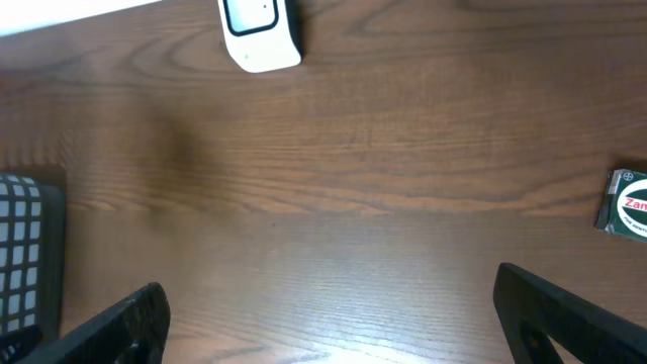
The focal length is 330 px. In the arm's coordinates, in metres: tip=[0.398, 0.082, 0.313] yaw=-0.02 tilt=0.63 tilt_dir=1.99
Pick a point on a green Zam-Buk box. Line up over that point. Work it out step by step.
Green Zam-Buk box: at (623, 210)
Where the gripper would land: (399, 243)
Gap right in the image ~ 0.213 m
Gap up in the image ~ 0.036 m
Image right, in the arm's axes = (cos(yaw), sin(yaw)) = (cos(-0.02), sin(-0.02)) = (1.000, -0.020)
Image up, in the arm's axes = (-sin(yaw), cos(yaw)) = (0.020, 1.000)
Move = gap right * image right + gap up * image up = 0.213 * (1.000, -0.020) + 0.036 * (0.020, 1.000) = (0.214, 0.032) m
Target = tip + move = (0.398, 0.082) + (0.214, 0.032) = (0.612, 0.114) m
Distance to move = sqrt(0.214**2 + 0.032**2) = 0.216 m
Lined up before the move (within 0.02 m)? 0.216 >= 0.02, so no
